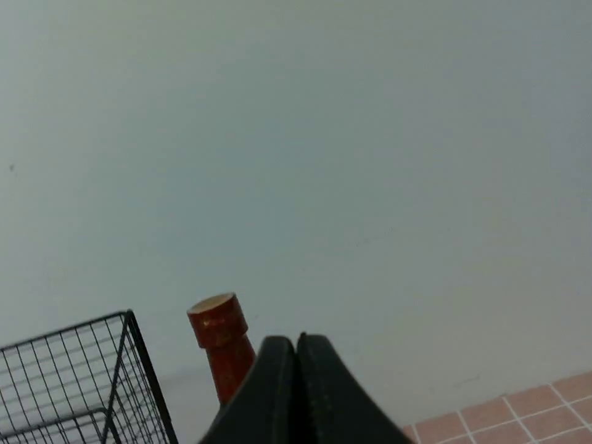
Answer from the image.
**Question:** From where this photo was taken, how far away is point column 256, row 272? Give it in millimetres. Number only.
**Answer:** 564

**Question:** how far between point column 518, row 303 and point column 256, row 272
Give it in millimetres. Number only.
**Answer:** 264

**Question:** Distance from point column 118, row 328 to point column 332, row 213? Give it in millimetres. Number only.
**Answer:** 251

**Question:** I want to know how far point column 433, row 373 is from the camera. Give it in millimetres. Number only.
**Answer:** 586

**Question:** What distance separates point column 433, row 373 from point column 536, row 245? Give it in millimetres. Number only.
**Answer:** 166

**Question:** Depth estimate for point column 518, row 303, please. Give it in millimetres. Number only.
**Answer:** 571

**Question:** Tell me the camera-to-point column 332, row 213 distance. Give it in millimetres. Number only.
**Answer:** 553

